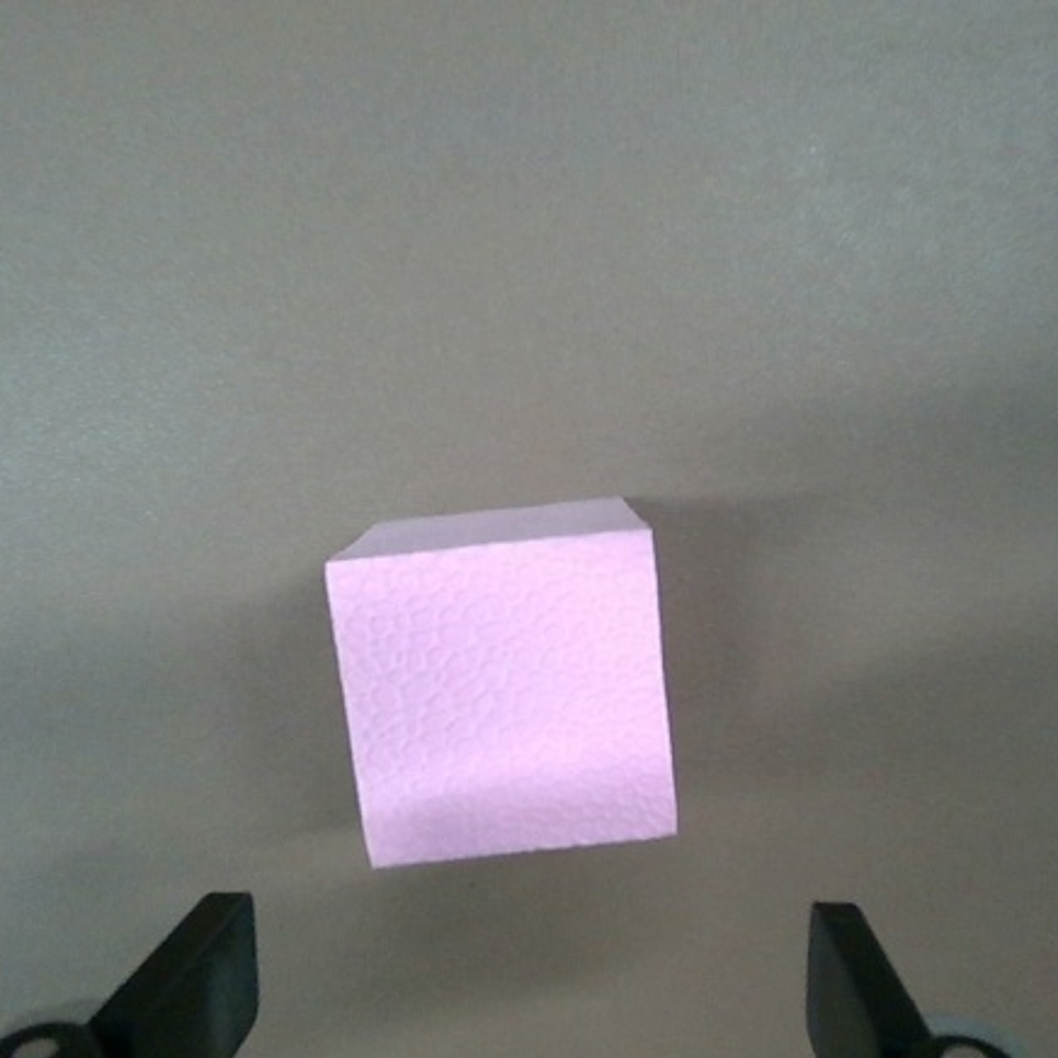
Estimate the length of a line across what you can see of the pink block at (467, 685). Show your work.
Real size ≈ 5.7 cm
Edges: (345, 698), (661, 665)
Size in the image = √((661 − 345)² + (698 − 665)²) = 318 px
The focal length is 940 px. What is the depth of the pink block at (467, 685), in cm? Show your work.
Distance from the camera = focal length × real size ÷ size in the image = 940 × 5.7 ÷ 318 = 16.8 cm
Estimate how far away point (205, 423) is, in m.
0.222
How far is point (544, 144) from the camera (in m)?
0.213
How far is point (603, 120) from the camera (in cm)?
21.3
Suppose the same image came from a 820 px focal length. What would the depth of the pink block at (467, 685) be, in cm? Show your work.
Distance from the camera = focal length × real size ÷ size in the image = 820 × 5.7 ÷ 318 = 14.7 cm
